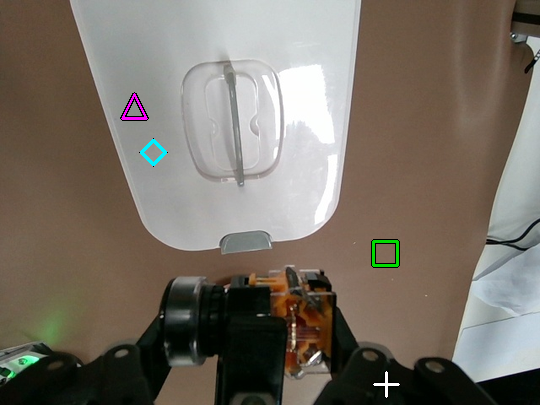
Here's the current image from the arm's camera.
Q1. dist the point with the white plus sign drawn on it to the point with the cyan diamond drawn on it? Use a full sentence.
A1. From the point with the white plus sign drawn on it to the point with the cyan diamond drawn on it it is 298 mm.

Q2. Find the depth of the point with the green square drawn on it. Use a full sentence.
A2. In this image, the depth of the point with the green square drawn on it is roughly 683 mm.

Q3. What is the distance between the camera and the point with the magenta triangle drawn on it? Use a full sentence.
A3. The point with the magenta triangle drawn on it lies at roughly 301 mm from the camera.

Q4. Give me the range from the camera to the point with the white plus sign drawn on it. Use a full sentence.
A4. From the lens, the point with the white plus sign drawn on it is about 103 mm away.

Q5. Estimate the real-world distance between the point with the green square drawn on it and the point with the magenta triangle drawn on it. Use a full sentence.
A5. The point with the green square drawn on it and the point with the magenta triangle drawn on it are 561 mm apart.

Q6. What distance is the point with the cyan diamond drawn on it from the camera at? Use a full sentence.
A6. The distance from the camera to the point with the cyan diamond drawn on it is 331 mm.

